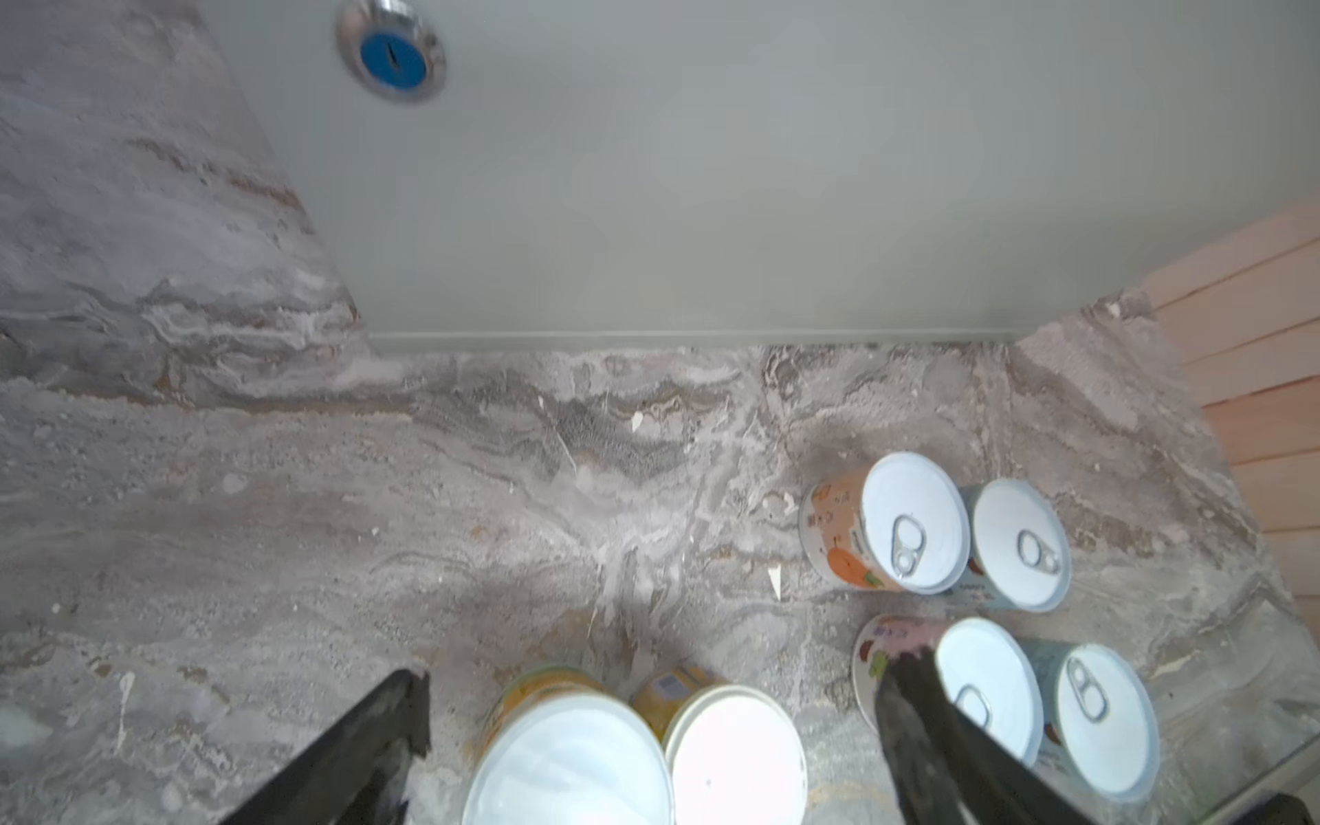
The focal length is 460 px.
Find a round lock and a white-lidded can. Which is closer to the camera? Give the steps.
Round lock: at (392, 53), depth: about 12.5 cm
White-lidded can: at (1019, 565), depth: about 28.0 cm
Compare the depths: 12.5 < 28.0
Closer: round lock
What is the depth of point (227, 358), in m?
0.25
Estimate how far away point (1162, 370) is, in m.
0.49
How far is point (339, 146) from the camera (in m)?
0.15
